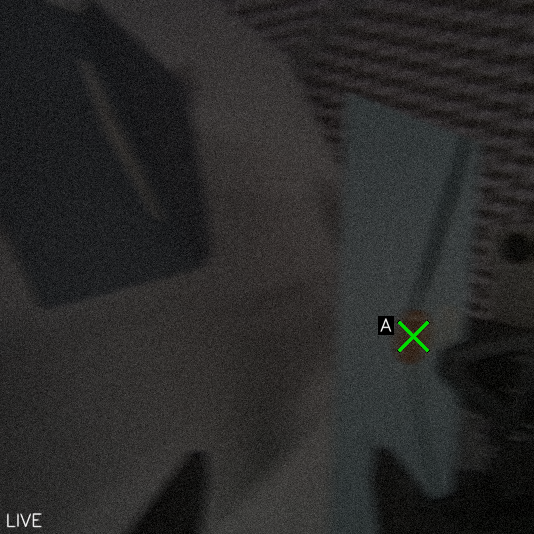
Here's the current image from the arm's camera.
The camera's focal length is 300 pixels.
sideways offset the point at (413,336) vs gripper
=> Right by 7.8 centimeters.
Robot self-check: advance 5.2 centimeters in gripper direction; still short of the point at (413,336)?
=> Yep.
